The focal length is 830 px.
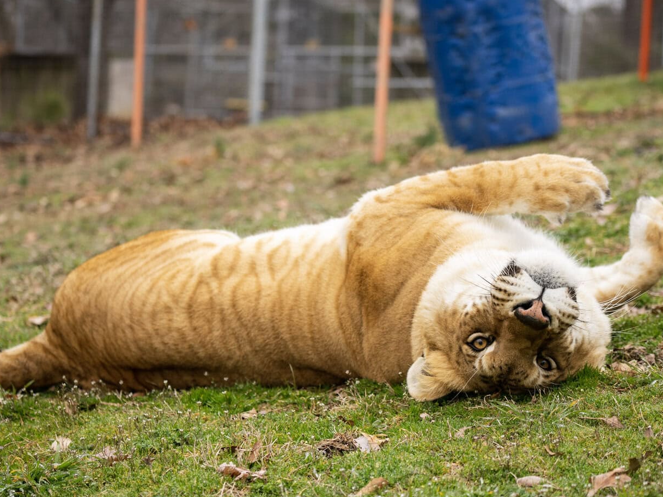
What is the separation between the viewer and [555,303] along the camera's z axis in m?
3.35

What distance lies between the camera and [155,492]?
3.07 metres

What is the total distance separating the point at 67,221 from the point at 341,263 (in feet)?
19.3

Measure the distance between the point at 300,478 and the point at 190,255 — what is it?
82.7 inches

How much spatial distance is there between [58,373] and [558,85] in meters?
12.2

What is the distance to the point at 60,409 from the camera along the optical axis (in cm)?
429

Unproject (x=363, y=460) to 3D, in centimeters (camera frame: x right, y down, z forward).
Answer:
(12, 80, 312)

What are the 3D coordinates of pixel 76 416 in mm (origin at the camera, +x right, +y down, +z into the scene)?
(-1288, 847, 4197)

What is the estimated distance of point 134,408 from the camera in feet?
13.8

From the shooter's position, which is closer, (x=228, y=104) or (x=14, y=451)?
(x=14, y=451)

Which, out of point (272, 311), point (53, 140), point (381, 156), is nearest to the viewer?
point (272, 311)

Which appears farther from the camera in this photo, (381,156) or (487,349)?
(381,156)

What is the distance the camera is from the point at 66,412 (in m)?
4.22

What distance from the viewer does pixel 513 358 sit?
3.45 m

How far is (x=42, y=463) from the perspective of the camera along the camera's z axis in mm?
3423

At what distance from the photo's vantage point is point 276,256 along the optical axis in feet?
15.0

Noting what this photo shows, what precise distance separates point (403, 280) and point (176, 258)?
1509 mm

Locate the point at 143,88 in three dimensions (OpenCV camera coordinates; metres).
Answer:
(-3.62, -3.08, 16.00)

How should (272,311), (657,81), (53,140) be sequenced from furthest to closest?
1. (53,140)
2. (657,81)
3. (272,311)

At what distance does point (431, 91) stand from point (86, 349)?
540 inches

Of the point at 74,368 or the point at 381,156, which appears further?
the point at 381,156

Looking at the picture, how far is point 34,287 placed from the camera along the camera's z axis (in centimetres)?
670

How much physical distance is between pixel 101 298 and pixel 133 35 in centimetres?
1402
